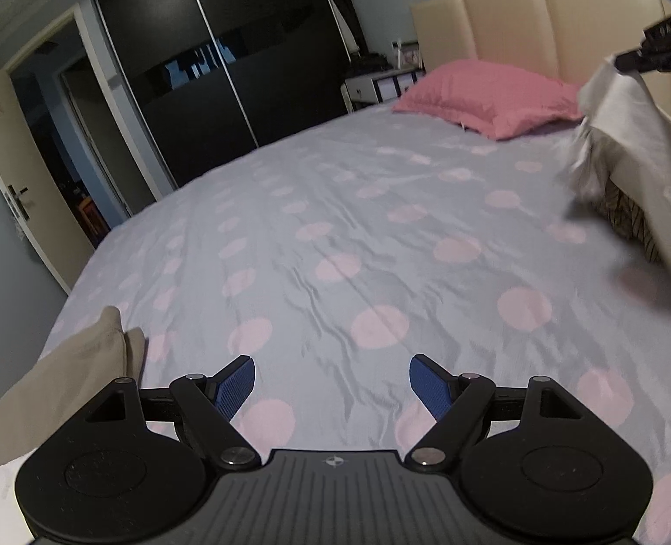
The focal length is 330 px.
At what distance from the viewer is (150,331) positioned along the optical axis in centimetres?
51.8

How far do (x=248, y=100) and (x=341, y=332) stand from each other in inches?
81.57

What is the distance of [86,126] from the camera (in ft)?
6.804

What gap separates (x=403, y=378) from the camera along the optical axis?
313mm

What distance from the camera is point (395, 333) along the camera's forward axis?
0.364m

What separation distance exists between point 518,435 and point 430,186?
633 millimetres

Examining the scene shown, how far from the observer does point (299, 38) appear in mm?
1800

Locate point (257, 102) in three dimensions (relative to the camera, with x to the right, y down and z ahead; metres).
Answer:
(-0.527, -1.164, 1.960)

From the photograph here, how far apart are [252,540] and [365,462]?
29 millimetres

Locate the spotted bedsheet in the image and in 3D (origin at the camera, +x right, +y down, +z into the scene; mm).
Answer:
(332, 236), at (-5, -65, 586)

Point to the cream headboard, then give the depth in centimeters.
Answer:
(506, 32), 88.6 centimeters

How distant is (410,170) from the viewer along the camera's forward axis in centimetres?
72.5

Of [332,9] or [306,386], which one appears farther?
[332,9]

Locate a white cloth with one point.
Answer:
(1, 502)

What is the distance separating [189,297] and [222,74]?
6.215 ft

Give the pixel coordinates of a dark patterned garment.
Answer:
[628, 215]

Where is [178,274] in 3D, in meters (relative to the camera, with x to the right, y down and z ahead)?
(-0.346, 0.003, 0.659)

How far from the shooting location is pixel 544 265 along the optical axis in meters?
0.373

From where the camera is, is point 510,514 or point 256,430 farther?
point 256,430

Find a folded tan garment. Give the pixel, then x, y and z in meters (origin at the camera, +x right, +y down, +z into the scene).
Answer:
(66,376), at (-0.420, 0.157, 0.357)

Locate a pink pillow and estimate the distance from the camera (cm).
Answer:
(489, 102), 82.2 cm

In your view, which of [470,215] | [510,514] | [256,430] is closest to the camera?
[510,514]

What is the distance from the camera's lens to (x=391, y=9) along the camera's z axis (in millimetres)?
1560
